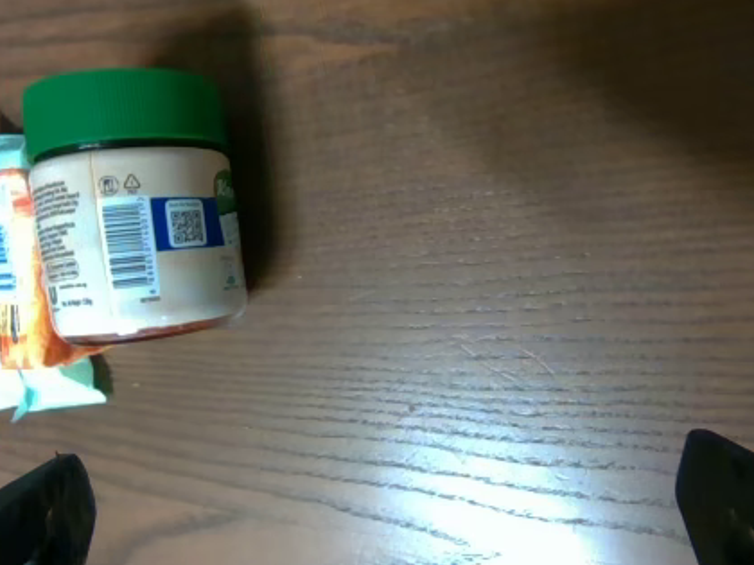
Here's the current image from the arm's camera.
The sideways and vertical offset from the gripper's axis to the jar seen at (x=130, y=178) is 7 cm left and 3 cm up.
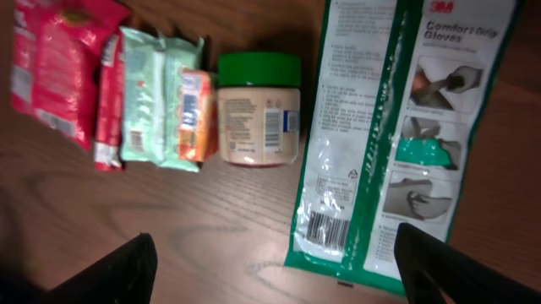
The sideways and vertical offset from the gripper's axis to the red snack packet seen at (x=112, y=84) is 16 cm left and 2 cm up.
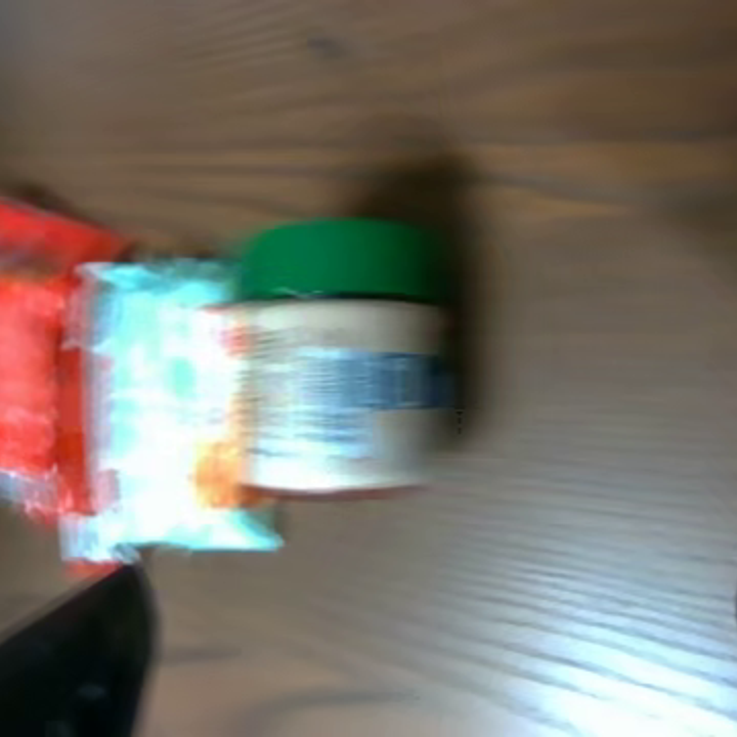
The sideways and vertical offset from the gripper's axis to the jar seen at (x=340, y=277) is 3 cm left and 1 cm up.
